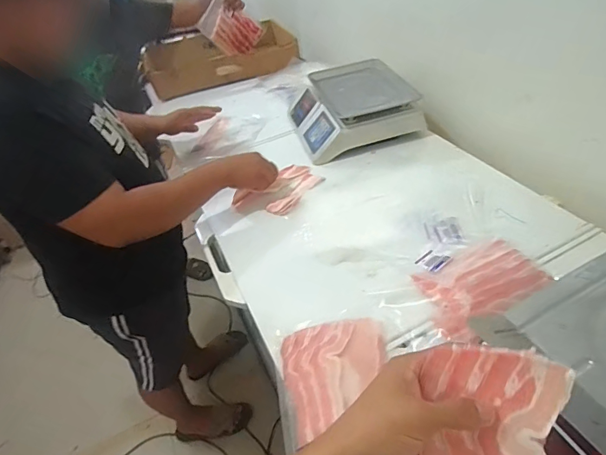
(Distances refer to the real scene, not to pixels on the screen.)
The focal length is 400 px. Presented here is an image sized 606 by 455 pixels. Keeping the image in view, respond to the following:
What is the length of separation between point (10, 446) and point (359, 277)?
1.973 metres

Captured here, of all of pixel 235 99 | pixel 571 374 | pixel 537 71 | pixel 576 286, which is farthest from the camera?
pixel 235 99

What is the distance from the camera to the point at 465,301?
62.7cm

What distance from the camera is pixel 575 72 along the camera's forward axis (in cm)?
76.1

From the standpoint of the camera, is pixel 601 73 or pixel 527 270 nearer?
pixel 527 270

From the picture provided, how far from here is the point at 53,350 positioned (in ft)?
7.218

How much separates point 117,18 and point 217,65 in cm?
39.8

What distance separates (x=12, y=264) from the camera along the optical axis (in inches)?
96.56

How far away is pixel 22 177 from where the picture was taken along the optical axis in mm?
1134

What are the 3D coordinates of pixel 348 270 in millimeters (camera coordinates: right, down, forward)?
(88, 81, 762)

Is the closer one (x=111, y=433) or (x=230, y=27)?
(x=230, y=27)

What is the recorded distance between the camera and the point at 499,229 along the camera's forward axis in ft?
2.530

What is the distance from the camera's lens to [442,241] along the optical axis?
758mm

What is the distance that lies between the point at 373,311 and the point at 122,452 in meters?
1.449

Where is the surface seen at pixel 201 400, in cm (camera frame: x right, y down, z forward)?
(-44.2, 75.3, 180.3)

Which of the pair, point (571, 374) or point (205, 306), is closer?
point (571, 374)

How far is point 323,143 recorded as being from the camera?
1058 mm

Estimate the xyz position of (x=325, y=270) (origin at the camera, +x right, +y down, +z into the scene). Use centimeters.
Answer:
(4.4, 8.2, 77.7)

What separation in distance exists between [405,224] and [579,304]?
36.8cm

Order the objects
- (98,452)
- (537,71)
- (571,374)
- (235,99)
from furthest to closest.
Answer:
(98,452), (235,99), (537,71), (571,374)

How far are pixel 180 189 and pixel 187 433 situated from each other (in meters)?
1.166

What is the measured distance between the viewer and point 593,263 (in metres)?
0.555

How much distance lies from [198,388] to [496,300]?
1.521 metres
